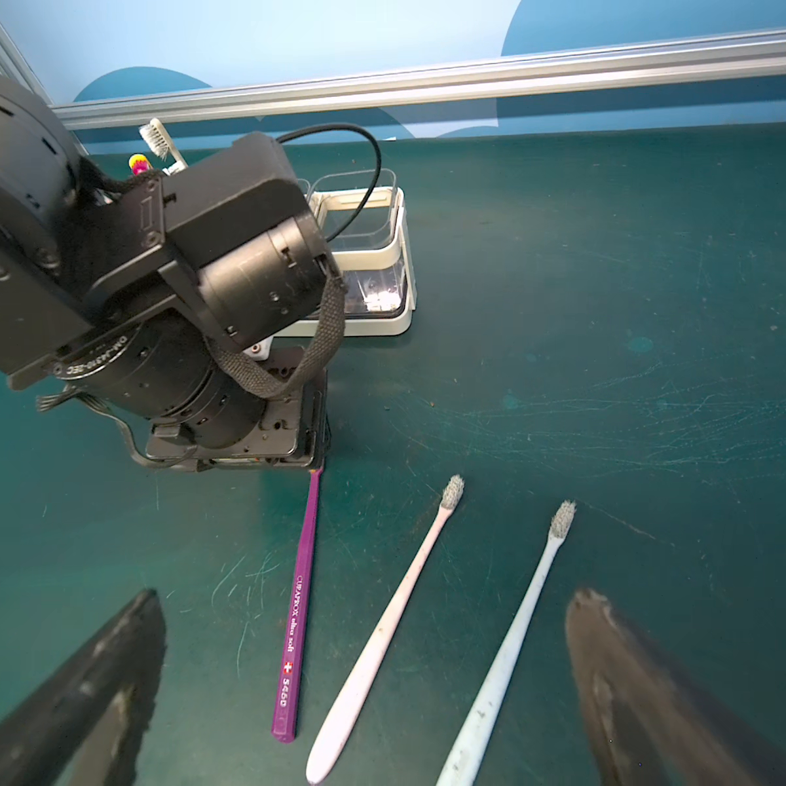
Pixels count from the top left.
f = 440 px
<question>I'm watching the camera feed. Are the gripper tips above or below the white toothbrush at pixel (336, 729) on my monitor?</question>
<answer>above</answer>
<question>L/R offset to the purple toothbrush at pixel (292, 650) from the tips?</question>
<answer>0.044 m to the left</answer>
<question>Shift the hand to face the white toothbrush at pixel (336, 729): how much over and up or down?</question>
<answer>0.013 m to the left, 0.205 m down</answer>
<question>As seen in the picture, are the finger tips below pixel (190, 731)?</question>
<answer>no</answer>
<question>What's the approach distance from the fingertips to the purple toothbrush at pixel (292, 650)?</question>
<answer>around 0.117 m</answer>
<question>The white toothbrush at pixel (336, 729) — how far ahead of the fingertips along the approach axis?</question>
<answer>around 0.080 m</answer>
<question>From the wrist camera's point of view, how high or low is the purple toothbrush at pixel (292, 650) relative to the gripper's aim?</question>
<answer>0.194 m down</answer>
